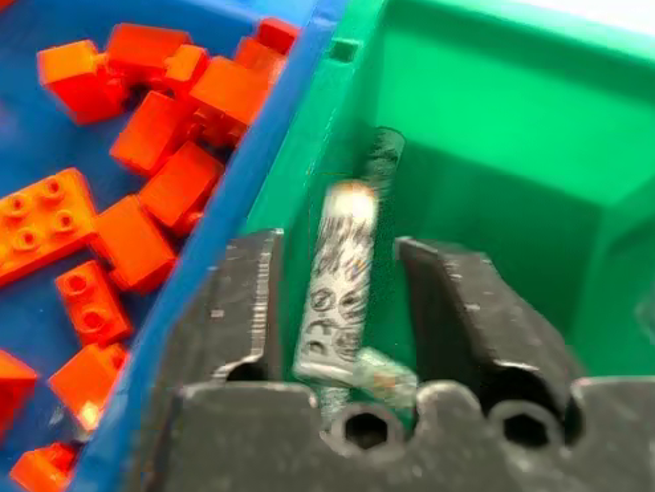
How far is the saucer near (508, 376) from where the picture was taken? I'd need a view that shows the saucer, and this one doesn't.
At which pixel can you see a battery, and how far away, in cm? (338, 279), 16.0 centimetres
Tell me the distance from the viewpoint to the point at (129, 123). Roughly 21.6 centimetres.
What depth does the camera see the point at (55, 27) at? Roughly 25.5 centimetres.
